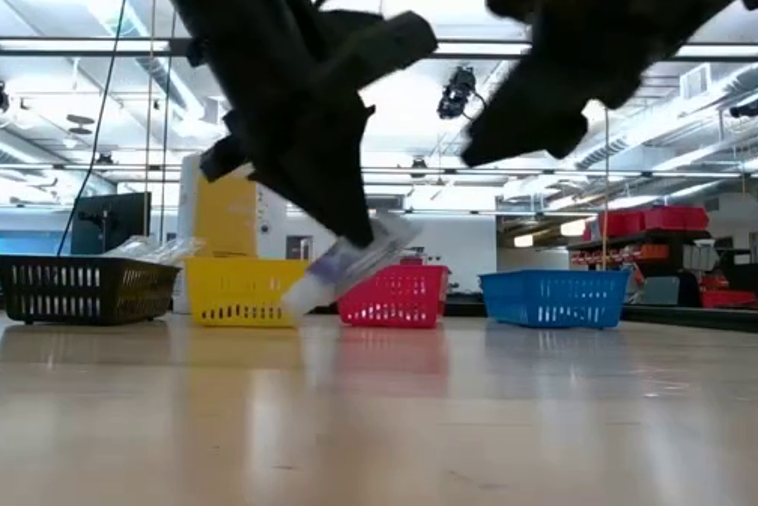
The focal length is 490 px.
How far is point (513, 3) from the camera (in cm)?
31.2
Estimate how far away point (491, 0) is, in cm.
32.0
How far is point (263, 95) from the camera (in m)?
0.24
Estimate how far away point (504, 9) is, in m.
0.32
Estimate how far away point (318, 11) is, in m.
0.27
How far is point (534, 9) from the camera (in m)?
0.31
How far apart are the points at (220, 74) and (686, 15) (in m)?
0.21
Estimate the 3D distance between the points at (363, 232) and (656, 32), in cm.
17.2
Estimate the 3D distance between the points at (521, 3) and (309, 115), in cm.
16.5
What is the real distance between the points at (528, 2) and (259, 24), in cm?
17.5
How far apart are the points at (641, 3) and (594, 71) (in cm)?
5.3
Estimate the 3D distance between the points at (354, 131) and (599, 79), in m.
0.12
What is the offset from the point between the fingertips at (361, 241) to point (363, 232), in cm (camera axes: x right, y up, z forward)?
0.0, 0.5, -0.7
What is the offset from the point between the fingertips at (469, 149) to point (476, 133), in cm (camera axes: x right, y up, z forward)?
-0.3, 0.6, -1.9
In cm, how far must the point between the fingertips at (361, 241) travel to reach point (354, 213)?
2.2
